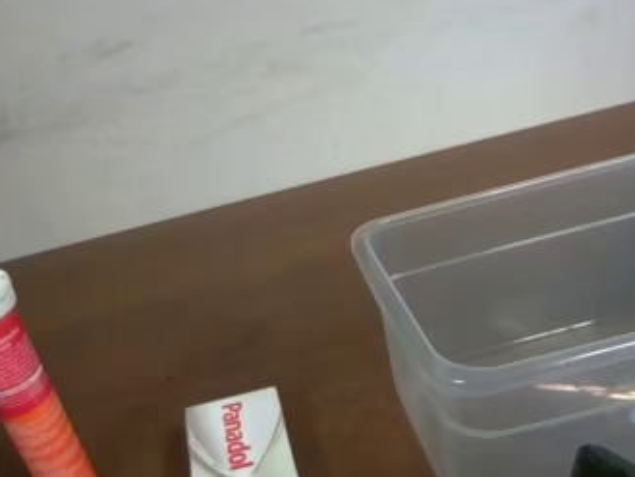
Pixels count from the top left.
The depth of the spot at x=80, y=250 is 593 millimetres.
The spot at x=39, y=0 lies at roughly 517 millimetres from the camera.
Looking through the camera, the spot at x=431, y=236 is about 324 millimetres away.
From the viewpoint of this photo, the spot at x=60, y=82 is 547 millimetres away.
The 3D distance between the spot at x=614, y=331 and the spot at x=60, y=82 comes to 477 millimetres.
From where the picture was taken, the spot at x=529, y=84 is about 651 millimetres away.
